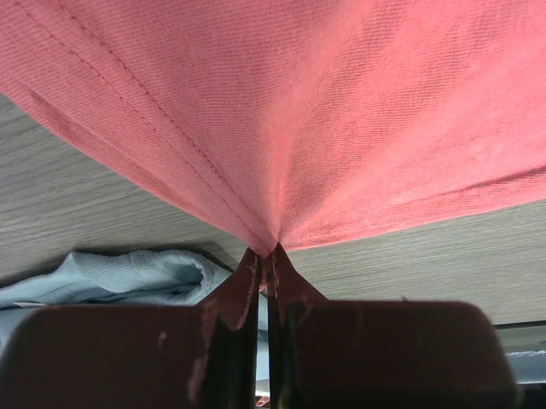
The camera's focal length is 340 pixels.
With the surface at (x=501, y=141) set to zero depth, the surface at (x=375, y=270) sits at 0.080m.
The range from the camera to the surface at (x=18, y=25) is 0.066m.
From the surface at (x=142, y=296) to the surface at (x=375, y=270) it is 0.121m.
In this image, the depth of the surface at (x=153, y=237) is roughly 0.141m.
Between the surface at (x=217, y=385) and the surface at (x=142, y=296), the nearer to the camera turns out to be the surface at (x=217, y=385).
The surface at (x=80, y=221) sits 0.130m from the camera.
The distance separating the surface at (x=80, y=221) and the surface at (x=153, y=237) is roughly 0.028m.
